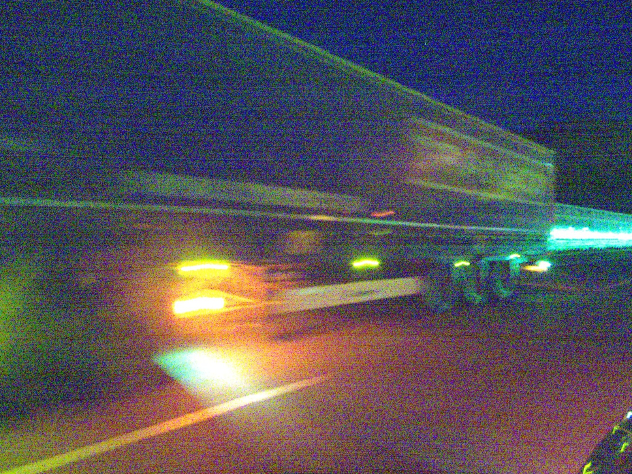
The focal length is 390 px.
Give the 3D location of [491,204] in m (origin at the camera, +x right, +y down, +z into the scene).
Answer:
(3.89, -0.69, 8.69)

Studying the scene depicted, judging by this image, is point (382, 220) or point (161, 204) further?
point (382, 220)

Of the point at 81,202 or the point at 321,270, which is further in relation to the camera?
the point at 321,270

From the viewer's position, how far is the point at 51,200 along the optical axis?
10.6 ft

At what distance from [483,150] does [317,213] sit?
16.6 ft

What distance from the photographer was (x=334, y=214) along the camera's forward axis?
17.8 ft

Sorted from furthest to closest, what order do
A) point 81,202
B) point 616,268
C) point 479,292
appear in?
1. point 616,268
2. point 479,292
3. point 81,202

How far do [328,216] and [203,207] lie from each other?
182cm

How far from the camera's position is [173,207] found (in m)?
3.92

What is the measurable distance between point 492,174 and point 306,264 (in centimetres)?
524

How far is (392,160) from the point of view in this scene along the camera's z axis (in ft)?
20.8

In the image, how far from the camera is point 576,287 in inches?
447

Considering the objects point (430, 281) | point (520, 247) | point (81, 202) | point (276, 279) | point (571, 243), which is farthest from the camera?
point (571, 243)

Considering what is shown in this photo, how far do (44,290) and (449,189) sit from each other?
6527mm

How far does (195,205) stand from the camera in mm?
4094

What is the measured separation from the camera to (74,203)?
336 cm

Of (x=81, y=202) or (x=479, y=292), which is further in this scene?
(x=479, y=292)

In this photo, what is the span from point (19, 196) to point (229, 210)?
1878 millimetres

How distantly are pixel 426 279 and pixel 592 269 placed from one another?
14808 mm

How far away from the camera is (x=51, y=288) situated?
11.5ft

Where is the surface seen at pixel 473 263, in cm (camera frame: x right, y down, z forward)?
(332, 53, 829)

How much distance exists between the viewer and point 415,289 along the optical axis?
6952 mm

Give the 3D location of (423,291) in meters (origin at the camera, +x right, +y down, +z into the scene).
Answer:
(2.00, 0.97, 7.31)
